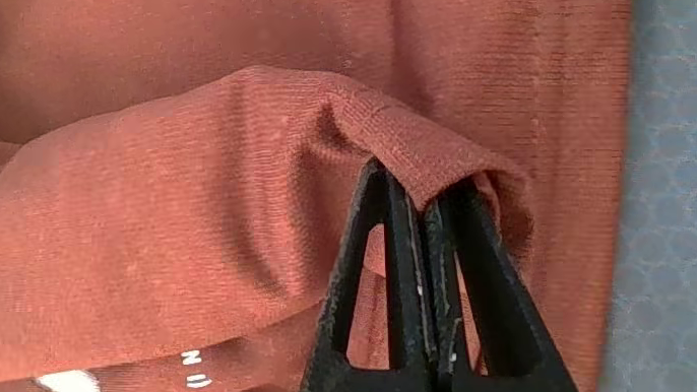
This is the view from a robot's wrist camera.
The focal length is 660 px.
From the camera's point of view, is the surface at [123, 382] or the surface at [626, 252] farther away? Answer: the surface at [123, 382]
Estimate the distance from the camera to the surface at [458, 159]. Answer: approx. 11.4 cm
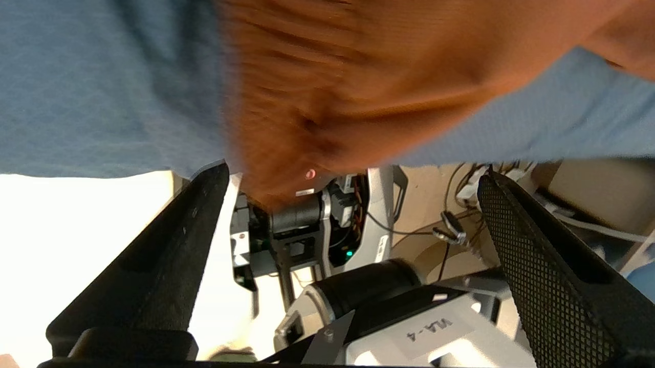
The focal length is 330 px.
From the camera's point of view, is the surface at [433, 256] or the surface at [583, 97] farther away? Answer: the surface at [433, 256]
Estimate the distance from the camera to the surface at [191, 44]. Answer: approx. 15.8 cm
